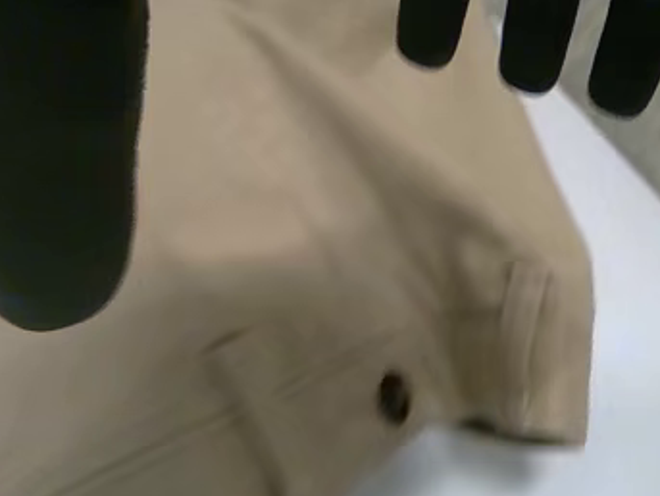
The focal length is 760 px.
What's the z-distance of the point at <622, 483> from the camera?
31.0 cm.
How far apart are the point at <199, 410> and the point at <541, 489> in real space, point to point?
14.6 cm.
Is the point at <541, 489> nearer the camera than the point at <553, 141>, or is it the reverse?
The point at <541, 489>.
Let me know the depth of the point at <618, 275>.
43.7 cm.
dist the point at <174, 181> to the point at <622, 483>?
22.1 cm.
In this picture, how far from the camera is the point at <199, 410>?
21.4 cm.
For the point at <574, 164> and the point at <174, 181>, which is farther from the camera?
The point at <574, 164>.
